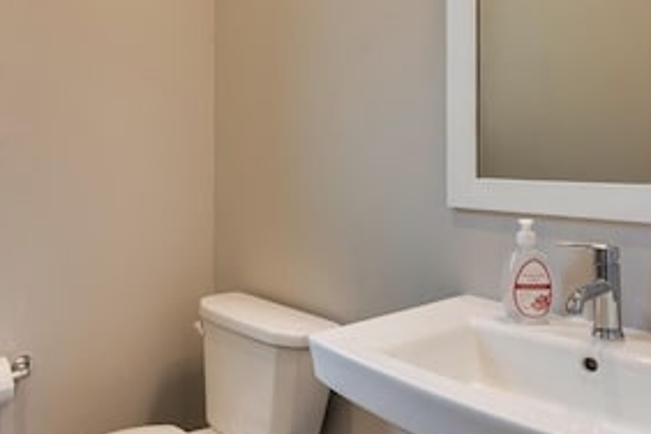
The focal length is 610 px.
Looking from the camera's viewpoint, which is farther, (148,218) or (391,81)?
(148,218)

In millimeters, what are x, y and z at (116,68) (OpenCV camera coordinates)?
(-585, -416, 1607)

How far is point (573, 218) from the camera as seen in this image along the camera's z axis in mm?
1177

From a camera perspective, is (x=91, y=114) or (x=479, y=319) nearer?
(x=479, y=319)

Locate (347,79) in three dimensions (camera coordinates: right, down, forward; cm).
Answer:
(5, -34, 149)

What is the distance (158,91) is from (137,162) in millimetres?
220

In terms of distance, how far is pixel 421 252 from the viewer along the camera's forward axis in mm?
1395

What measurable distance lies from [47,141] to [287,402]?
2.88 feet

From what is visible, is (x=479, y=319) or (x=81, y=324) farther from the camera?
(x=81, y=324)

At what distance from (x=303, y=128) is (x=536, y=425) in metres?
1.01

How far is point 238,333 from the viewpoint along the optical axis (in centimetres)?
154

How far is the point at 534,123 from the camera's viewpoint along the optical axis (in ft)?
4.16

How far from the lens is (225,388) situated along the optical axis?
5.22 feet

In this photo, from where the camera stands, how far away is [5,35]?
4.51 feet

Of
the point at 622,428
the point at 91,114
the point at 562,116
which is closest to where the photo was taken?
the point at 622,428

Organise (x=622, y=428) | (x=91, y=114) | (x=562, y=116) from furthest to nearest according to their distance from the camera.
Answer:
(x=91, y=114) > (x=562, y=116) > (x=622, y=428)

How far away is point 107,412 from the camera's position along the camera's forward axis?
1.69 meters

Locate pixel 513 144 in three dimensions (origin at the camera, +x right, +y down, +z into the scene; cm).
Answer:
(36, -15, 128)

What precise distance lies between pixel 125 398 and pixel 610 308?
1.26 meters

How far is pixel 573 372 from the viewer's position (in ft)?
3.56

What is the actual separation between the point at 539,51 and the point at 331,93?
19.1 inches

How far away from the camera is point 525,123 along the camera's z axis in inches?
50.1

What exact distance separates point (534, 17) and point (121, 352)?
1339 mm
